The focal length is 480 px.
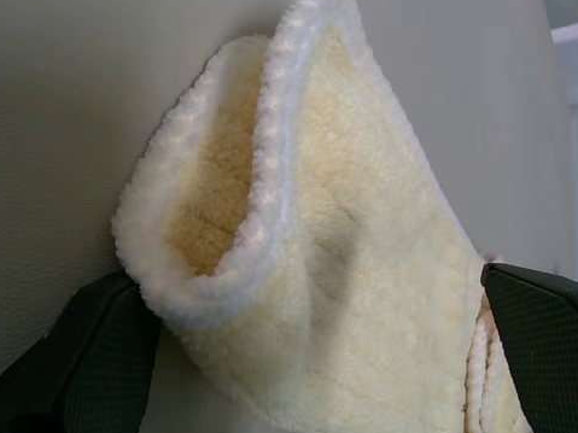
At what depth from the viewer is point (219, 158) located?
0.306ft

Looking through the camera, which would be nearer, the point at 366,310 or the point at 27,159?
the point at 27,159

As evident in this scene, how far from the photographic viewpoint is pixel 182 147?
90 millimetres

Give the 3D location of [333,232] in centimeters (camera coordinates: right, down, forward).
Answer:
(1.1, 0.4, 12.3)

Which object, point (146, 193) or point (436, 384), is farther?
point (436, 384)

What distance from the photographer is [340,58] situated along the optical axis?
116mm

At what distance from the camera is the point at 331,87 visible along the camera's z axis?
0.114 meters

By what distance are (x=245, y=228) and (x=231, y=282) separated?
0.011 metres

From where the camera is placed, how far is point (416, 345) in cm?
16.6

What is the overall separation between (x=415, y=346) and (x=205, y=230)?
107mm

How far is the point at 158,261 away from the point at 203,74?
1.76 inches

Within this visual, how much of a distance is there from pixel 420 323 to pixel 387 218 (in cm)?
5.0

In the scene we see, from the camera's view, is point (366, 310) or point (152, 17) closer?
point (152, 17)

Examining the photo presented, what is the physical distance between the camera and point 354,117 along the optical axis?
0.123 meters

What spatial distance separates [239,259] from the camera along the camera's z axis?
0.077 metres

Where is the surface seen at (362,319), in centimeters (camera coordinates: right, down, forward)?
(2.0, 2.9, 13.2)

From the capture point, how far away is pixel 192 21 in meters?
0.103

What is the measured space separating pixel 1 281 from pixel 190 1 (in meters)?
0.069

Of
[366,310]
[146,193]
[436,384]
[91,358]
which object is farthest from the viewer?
[436,384]

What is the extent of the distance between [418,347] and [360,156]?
79 mm

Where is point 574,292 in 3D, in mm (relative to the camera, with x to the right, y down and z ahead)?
(46, 12, 76)

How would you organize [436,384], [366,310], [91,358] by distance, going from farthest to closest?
1. [436,384]
2. [366,310]
3. [91,358]

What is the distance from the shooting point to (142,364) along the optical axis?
0.074 meters
